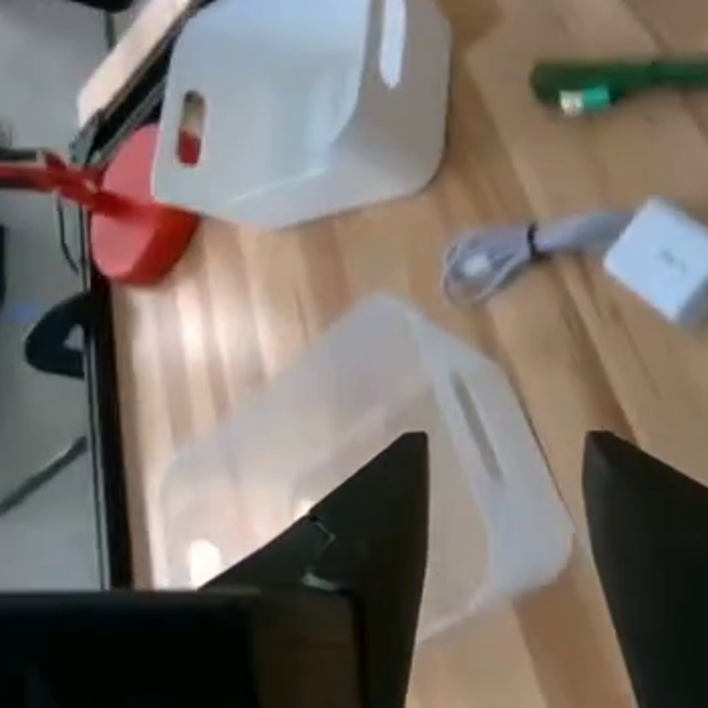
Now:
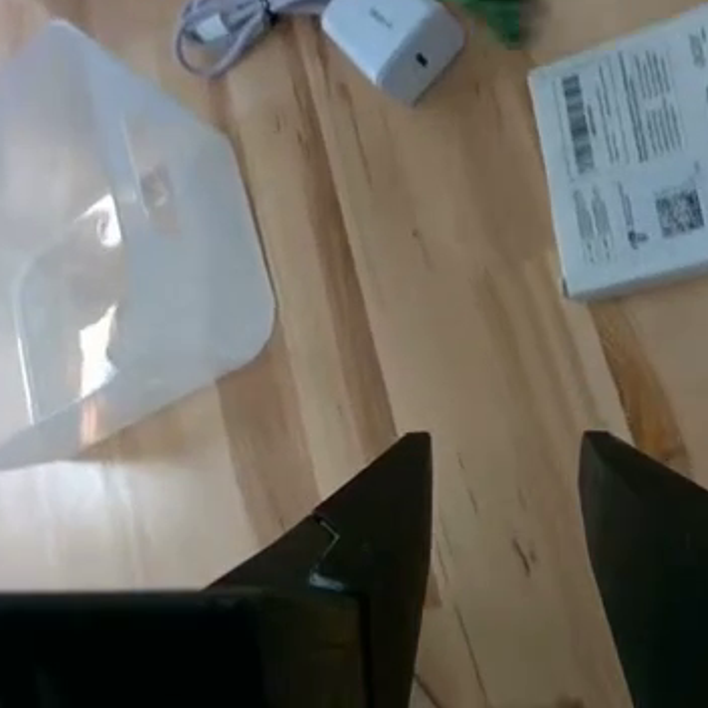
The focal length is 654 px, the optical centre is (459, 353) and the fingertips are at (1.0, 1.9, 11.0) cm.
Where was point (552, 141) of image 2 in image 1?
out of view
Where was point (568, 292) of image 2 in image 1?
out of view
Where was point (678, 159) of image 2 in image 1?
out of view
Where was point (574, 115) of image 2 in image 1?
out of view
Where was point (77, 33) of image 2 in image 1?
[400, 307]
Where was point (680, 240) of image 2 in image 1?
out of view
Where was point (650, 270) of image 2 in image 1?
out of view
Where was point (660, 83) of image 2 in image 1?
out of view
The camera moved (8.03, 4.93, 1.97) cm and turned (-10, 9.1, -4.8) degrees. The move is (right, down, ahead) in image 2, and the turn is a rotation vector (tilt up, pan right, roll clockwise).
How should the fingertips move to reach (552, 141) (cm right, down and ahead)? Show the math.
Match in image 1: out of view, so can't triangulate
Depth by eye ≈ 22.6 cm
Right of the camera = (x - centre x) * depth / focal length = (552 - 459) * 22.6 / 654 = 3.2 cm
Down from the camera = (y - centre y) * depth / focal length = (141 - 353) * 22.6 / 654 = -7.3 cm
From the fingertips = (right, down, depth) - fingertips = (3.2, -7.3, 22.6) - (1.0, 1.9, 11.0) = (2.2, -9.2, 11.6) cm
Between the fingers? no
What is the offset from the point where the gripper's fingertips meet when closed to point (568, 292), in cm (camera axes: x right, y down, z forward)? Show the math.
Match in image 1: out of view, so can't triangulate
Depth by eye ≈ 21.9 cm
Right of the camera = (x - centre x) * depth / focal length = (568 - 459) * 21.9 / 654 = 3.6 cm
Down from the camera = (y - centre y) * depth / focal length = (292 - 353) * 21.9 / 654 = -2.0 cm
From the fingertips = (right, down, depth) - fingertips = (3.6, -2.0, 21.9) - (1.0, 1.9, 11.0) = (2.6, -3.9, 10.9) cm
Between the fingers? no
